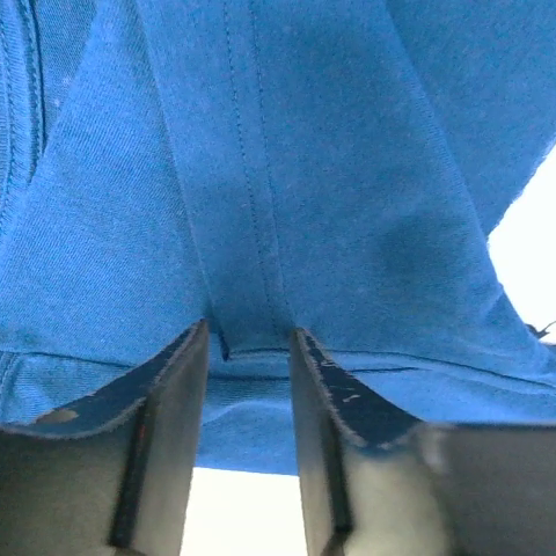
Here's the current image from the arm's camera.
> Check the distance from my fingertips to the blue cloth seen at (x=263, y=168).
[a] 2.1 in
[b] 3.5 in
[a] 2.1 in
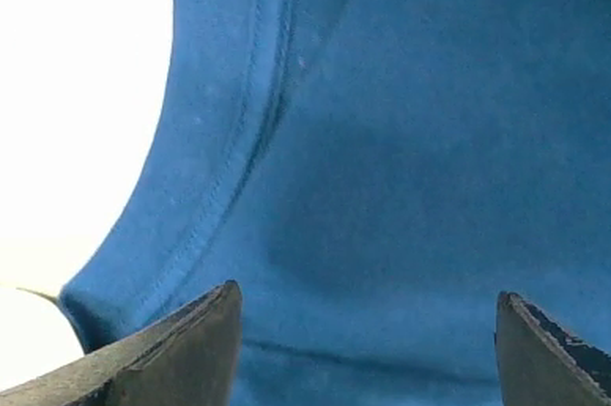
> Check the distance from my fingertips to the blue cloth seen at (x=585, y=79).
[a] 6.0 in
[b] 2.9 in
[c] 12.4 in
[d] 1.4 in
[b] 2.9 in
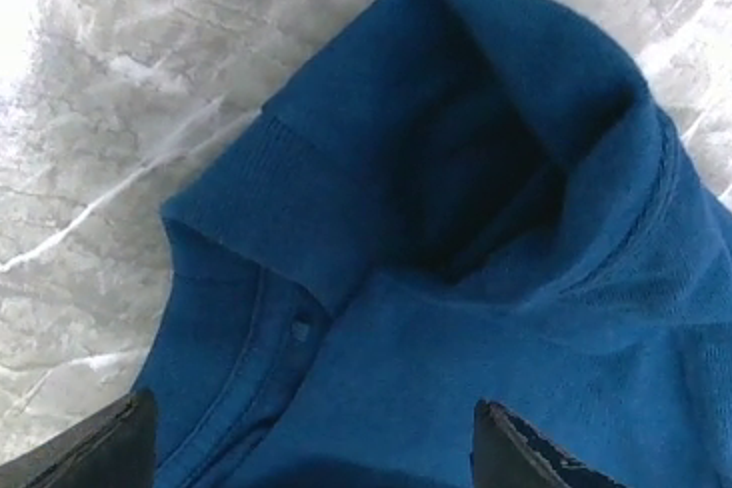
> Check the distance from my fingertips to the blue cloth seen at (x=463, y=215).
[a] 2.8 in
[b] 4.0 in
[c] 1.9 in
[c] 1.9 in
